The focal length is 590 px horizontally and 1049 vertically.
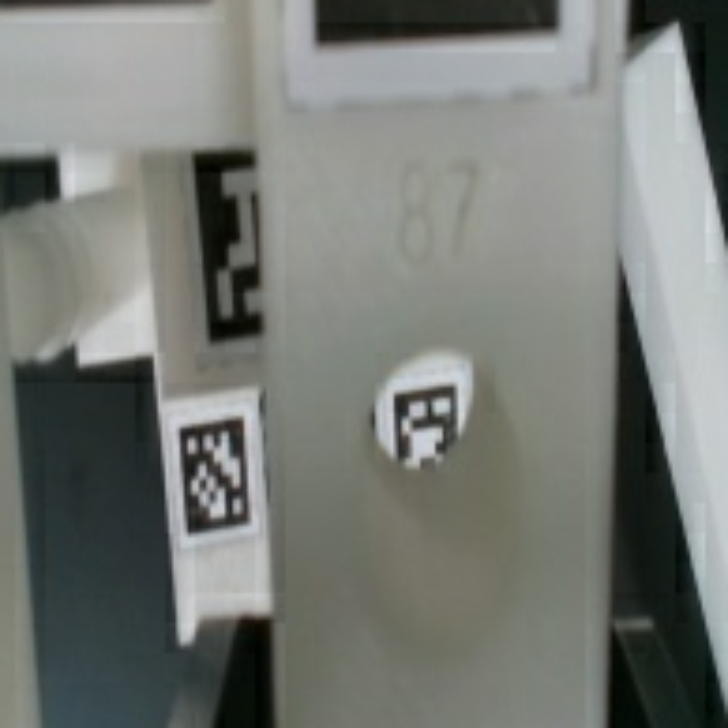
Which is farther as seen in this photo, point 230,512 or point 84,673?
point 84,673

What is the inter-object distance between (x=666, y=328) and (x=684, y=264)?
13 mm

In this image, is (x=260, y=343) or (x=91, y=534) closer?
(x=260, y=343)

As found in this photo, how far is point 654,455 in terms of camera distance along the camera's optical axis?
21.6 cm

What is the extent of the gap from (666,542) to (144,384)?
0.195 meters

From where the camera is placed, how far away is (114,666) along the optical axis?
231mm

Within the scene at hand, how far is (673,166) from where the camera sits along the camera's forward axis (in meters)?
0.174

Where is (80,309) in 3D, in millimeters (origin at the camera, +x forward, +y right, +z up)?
(107, -50, 5)

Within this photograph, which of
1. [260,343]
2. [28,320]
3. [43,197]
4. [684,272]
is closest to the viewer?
[28,320]

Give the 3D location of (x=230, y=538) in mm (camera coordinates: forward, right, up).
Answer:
(194, -43, -32)

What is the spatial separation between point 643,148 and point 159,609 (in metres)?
0.191

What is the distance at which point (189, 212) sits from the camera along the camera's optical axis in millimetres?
113

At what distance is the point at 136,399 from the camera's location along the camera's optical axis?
0.219 meters

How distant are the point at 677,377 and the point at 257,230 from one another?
0.140 metres

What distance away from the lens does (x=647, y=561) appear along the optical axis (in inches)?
8.68

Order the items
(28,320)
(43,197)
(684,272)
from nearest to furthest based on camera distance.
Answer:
(28,320)
(684,272)
(43,197)

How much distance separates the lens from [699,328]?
0.587 ft

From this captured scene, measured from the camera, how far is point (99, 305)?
0.114 metres

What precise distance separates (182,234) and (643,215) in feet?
0.448

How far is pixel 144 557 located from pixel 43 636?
0.043 metres

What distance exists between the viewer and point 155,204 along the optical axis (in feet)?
0.371

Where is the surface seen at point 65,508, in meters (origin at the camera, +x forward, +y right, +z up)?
(0.224, -0.110, -0.030)

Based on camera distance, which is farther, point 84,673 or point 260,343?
point 84,673
